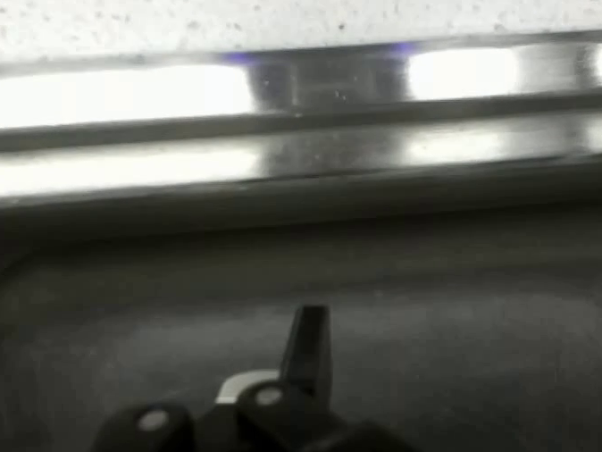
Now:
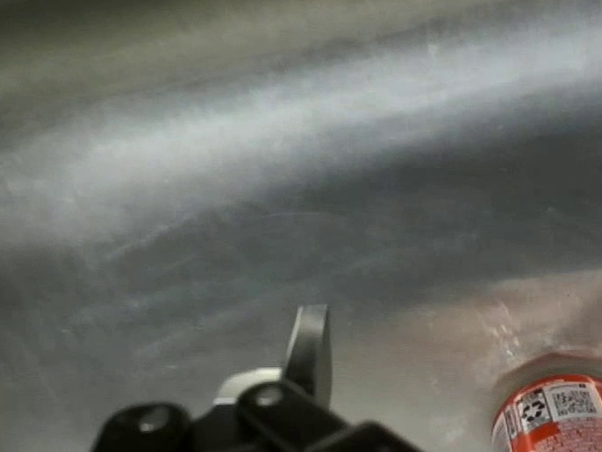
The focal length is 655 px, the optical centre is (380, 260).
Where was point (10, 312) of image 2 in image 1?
[41, 445]
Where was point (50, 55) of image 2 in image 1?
[130, 270]
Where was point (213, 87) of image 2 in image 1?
[230, 302]
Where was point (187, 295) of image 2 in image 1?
hidden
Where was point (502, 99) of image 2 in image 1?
[415, 332]
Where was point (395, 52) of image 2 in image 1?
[351, 295]
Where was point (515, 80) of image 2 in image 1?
[424, 322]
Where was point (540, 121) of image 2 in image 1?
[439, 349]
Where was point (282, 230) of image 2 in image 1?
hidden
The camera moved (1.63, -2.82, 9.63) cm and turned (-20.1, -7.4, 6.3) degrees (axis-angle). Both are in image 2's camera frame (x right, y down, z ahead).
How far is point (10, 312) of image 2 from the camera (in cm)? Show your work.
In image 1: (41, 445)
Lens distortion: small
Without the rotation = (41, 445) rotated by (20.1, 7.4, -6.3) degrees = (162, 235)
Shift in x = 162 - 10 = 152 px
Pixels from centre = 162 - 380 = -218 px
Depth = (focal length · move right - pixels from centre · move ahead) / shift = (655 · 1.63 - (-218) · 9.63) / 152 = (1067.65 - (-2099.34)) / 152 = 3166.99 / 152 = 20.8 cm
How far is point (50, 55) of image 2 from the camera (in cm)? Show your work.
In image 1: (130, 270)
Lens distortion: small
Without the rotation = (130, 270) rotated by (20.1, 7.4, -6.3) degrees = (203, 60)
Shift in x = 203 - 50 = 153 px
Pixels from centre = 203 - 380 = -177 px
Depth = (focal length · move right - pixels from centre · move ahead) / shift = (655 · 1.63 - (-177) · 9.63) / 153 = (1067.65 - (-1704.51)) / 153 = 2772.16 / 153 = 18.1 cm
